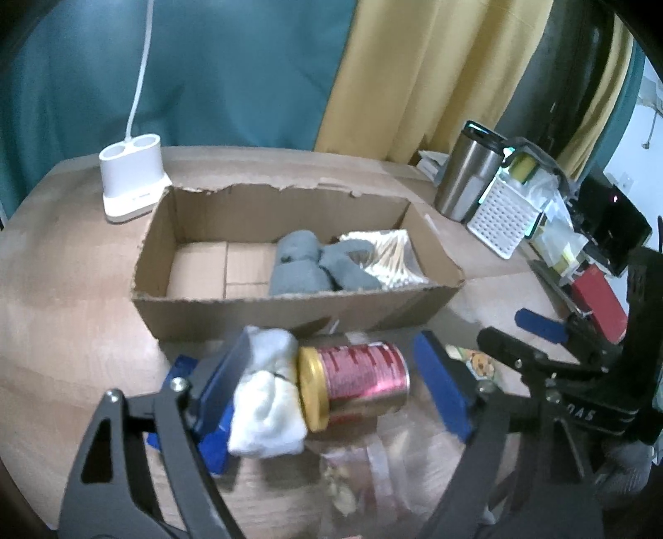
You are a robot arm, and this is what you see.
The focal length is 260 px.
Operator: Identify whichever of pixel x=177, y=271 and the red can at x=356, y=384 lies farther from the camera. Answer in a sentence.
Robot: Pixel x=177, y=271 is the farther one.
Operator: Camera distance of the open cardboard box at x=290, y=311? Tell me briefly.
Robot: Roughly 16.0 cm from the viewpoint.
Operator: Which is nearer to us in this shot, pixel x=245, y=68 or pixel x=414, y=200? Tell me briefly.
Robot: pixel x=245, y=68
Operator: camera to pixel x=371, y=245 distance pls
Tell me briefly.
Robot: 24.0 cm from the camera.
